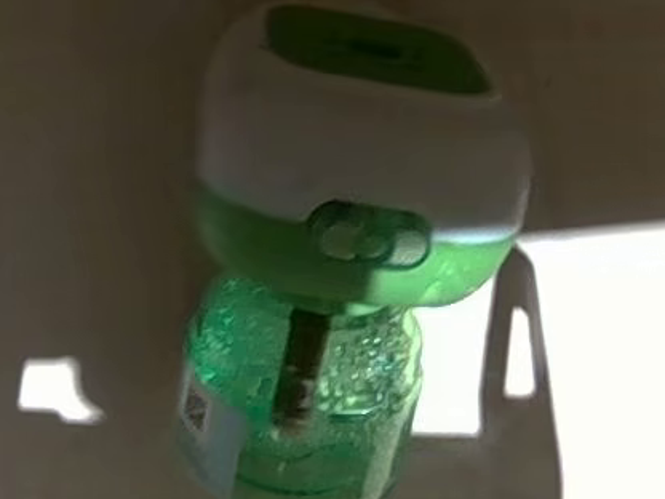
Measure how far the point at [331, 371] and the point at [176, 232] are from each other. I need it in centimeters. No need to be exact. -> Approximately 6 cm
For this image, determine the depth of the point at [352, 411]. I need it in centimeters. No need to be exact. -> Approximately 18 cm
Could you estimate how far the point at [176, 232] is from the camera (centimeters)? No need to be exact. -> Approximately 23 cm
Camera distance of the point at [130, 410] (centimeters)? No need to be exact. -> Approximately 22 cm
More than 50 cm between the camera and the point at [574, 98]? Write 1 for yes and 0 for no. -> 0
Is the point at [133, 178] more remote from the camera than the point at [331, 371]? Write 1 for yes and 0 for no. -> 1
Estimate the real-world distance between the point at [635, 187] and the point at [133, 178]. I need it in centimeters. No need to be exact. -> Approximately 12 cm
